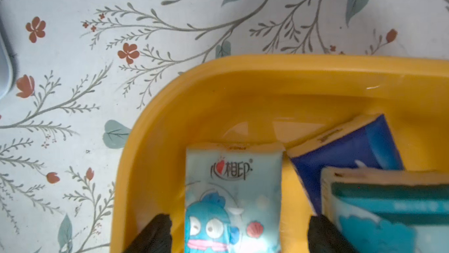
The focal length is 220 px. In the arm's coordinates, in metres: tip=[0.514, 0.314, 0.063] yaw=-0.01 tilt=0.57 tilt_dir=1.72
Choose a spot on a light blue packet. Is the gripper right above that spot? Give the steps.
Light blue packet: pixel (230, 186)
Going straight down, the gripper lands at: (245, 218)
Gap right in the image: about -0.007 m
Gap up in the image: about 0.013 m
Image right, in the arm's axes = (cos(yaw), sin(yaw)) = (cos(-0.01), sin(-0.01)) = (1.000, -0.010)
Image up, in the arm's axes = (-sin(yaw), cos(yaw)) = (0.010, 1.000)
Move = gap right * image right + gap up * image up = -0.007 * (1.000, -0.010) + 0.013 * (0.010, 1.000) = (-0.007, 0.013) m
Target = tip + move = (0.514, 0.314) + (-0.007, 0.013) = (0.507, 0.327) m
Length of the move = sqrt((-0.007)^2 + 0.013^2) = 0.015 m
Lined up (within 0.02 m)? 0.015 < 0.02, so yes
